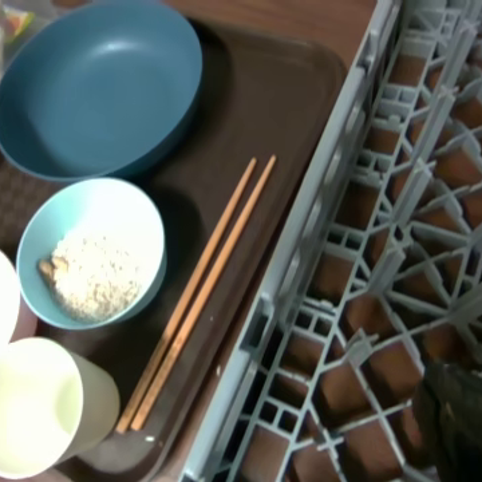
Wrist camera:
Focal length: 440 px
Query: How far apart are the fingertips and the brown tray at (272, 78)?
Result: My estimate: 14.4 inches.
